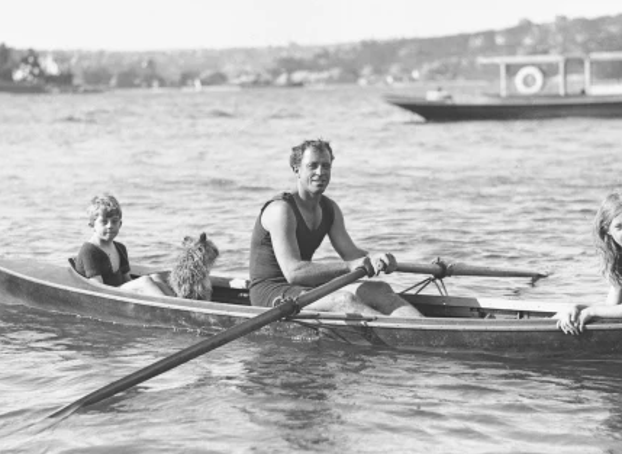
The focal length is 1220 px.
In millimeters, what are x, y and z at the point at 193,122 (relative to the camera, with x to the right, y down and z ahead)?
(-7351, -6535, 75946)

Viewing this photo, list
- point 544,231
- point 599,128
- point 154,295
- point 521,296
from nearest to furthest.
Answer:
point 154,295 → point 521,296 → point 544,231 → point 599,128

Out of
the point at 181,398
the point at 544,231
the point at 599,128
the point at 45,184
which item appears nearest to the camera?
the point at 181,398

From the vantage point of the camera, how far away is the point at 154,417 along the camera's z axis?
825 cm

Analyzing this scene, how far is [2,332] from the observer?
11.2m

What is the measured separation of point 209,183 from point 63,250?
12345 millimetres

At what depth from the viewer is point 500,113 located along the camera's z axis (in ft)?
176

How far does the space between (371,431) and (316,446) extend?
1.47 ft

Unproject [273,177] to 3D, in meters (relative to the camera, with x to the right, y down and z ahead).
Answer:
(-0.99, -1.29, 31.86)

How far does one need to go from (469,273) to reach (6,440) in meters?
4.55

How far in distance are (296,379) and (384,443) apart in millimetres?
1753

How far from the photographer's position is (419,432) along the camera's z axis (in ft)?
25.4

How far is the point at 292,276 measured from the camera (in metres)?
9.39

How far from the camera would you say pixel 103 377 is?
9424 millimetres

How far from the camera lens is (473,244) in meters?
17.6

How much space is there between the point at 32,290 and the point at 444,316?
4114mm

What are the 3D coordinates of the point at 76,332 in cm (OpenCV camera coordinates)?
(-212, 95, 1101)

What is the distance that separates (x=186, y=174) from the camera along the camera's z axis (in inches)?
1293

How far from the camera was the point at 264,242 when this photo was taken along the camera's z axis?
9.58m

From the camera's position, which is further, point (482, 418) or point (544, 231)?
point (544, 231)

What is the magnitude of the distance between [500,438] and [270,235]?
8.96 feet

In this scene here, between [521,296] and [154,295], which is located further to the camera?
[521,296]
